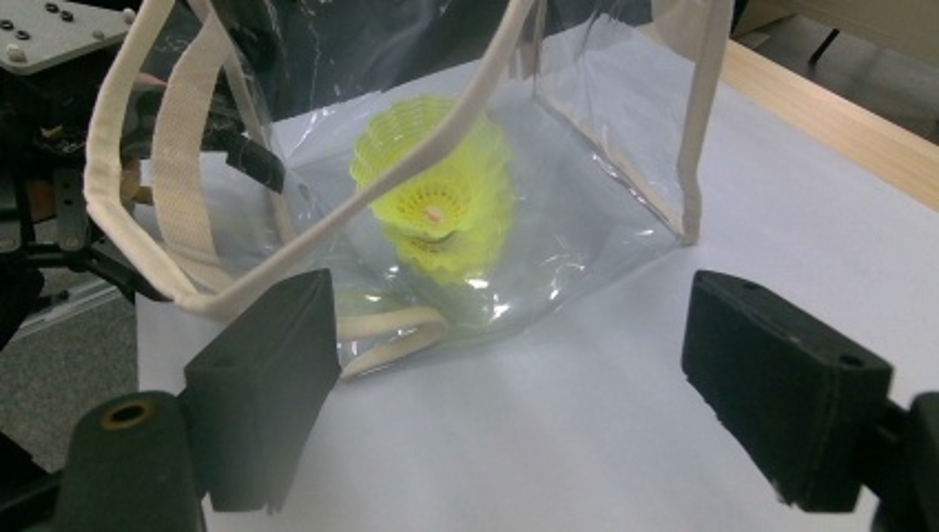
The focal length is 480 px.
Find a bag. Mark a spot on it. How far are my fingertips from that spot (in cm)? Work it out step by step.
Where the fingertips would meet: at (506, 302), depth ≈ 11.2 cm
Bag: at (441, 149), depth ≈ 14.1 cm
Ahead = object depth - fingertip depth = 14.1 - 11.2 = 2.9 cm
Right of the fingertips ≈ -1.7 cm
Down from the fingertips ≈ -4.3 cm
Straight-line distance = √(ahead² + right² + down²) = √(2.9² + (-1.7)² + (-4.3)²) = 5.5 cm
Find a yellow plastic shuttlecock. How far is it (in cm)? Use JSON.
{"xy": [444, 211], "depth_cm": 22.7}
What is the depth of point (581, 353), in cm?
27.1
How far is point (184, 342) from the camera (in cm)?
29.5
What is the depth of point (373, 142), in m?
0.216
